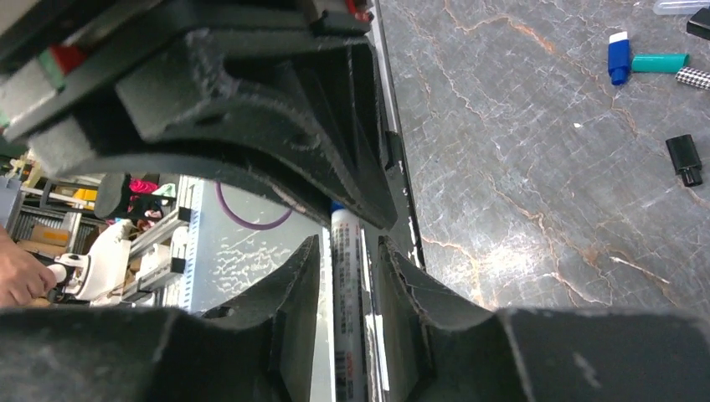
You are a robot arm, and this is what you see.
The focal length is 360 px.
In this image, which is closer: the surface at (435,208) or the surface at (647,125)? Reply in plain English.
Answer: The surface at (647,125) is in front.
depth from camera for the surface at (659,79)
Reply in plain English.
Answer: I'd estimate 26.3 cm.
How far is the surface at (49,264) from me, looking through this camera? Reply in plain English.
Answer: Approximately 79.5 cm.
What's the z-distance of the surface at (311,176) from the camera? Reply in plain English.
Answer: 11.9 cm from the camera.
